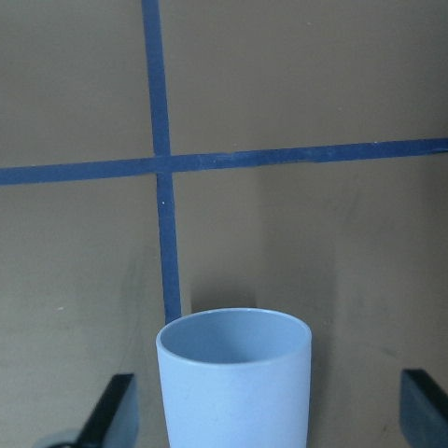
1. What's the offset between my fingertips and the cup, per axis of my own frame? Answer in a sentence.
From the current fingertip position, the cup is reached by moving 0.7 in left, 0.6 in down and 0.7 in forward.
